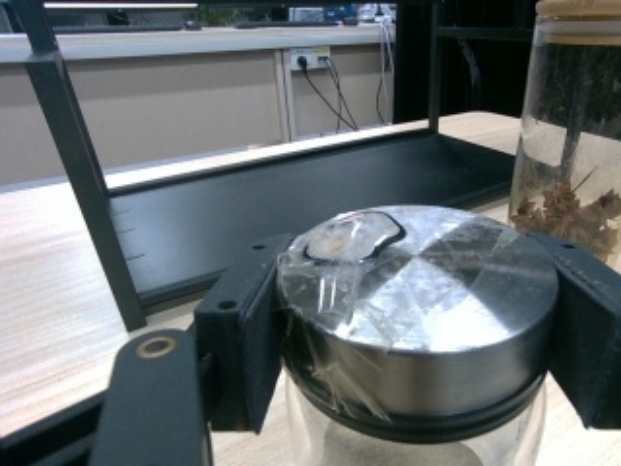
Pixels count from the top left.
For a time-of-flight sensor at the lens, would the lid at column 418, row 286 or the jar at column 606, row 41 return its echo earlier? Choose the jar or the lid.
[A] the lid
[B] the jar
A
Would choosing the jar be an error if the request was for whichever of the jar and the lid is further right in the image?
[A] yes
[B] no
B
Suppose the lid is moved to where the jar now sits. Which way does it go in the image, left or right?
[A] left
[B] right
B
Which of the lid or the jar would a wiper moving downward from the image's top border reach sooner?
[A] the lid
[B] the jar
B
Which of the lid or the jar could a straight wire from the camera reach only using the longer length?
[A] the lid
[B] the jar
B
